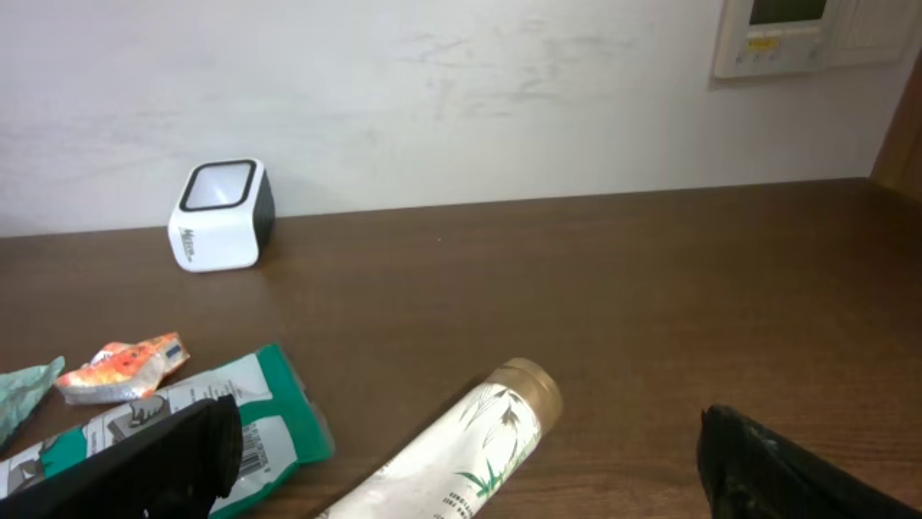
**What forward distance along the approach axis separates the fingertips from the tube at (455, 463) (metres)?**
0.099 metres.

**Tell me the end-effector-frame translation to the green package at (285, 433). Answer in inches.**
4.2 inches to the left; 5.9 inches down; 5.8 inches forward.

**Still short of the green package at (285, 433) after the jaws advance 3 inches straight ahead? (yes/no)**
Yes.

